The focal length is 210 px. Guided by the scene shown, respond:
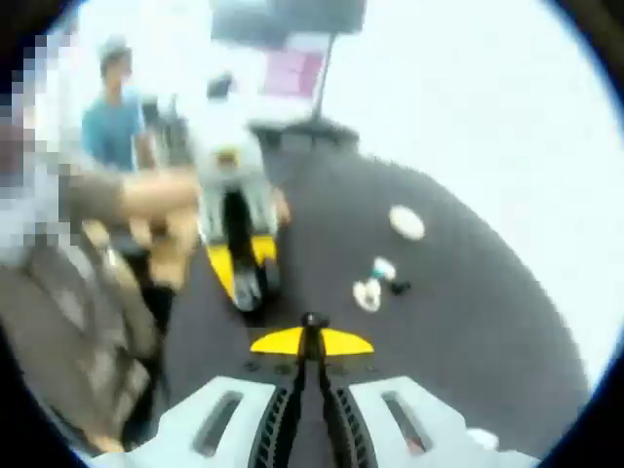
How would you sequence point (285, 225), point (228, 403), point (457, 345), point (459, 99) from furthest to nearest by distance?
point (459, 99)
point (285, 225)
point (457, 345)
point (228, 403)

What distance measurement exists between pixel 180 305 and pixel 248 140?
0.609ft

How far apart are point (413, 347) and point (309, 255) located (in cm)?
15.9

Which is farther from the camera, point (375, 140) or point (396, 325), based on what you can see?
point (375, 140)

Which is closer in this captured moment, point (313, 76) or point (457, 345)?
point (457, 345)

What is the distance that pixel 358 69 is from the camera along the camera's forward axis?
1.126m

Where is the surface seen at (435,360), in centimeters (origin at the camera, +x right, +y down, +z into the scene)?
(11.8, 12.1, 14.5)

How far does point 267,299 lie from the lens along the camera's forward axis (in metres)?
0.191

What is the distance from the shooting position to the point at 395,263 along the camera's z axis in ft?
0.842

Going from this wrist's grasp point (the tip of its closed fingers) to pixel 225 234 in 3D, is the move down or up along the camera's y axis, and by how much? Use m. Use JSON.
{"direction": "up", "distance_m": 0.055}

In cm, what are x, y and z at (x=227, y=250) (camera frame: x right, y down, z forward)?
(-8.5, 1.6, 19.4)

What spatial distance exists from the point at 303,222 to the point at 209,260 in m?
0.146

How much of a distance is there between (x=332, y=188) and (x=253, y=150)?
236mm

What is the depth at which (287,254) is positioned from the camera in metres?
0.246

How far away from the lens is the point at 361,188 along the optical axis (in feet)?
1.460

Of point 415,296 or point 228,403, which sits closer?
point 228,403

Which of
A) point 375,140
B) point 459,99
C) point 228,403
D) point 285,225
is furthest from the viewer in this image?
point 375,140

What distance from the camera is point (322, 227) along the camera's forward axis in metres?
0.301

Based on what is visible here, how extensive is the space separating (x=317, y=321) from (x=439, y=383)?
13.9 cm

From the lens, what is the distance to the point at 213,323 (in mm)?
160

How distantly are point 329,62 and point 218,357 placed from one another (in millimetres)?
2522

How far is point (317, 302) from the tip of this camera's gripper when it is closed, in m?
0.071

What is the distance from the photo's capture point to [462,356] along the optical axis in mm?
145

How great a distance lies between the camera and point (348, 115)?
1415 millimetres

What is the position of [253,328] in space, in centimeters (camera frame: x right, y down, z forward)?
(-5.3, 8.3, 16.5)

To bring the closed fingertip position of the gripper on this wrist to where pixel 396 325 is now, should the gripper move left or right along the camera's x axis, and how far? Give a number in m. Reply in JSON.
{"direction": "right", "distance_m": 0.073}

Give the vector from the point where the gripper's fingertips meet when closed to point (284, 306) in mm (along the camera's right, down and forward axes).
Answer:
(-38, 14, 60)
